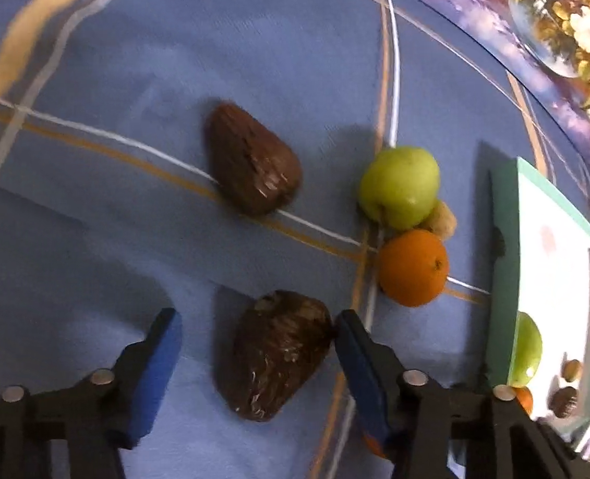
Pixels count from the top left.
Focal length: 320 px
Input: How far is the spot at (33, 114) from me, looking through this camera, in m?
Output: Around 0.108 metres.
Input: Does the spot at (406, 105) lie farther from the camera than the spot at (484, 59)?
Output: no
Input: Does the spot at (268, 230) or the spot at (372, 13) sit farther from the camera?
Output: The spot at (372, 13) lies farther out.
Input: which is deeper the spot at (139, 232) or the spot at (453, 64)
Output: The spot at (453, 64), by depth.
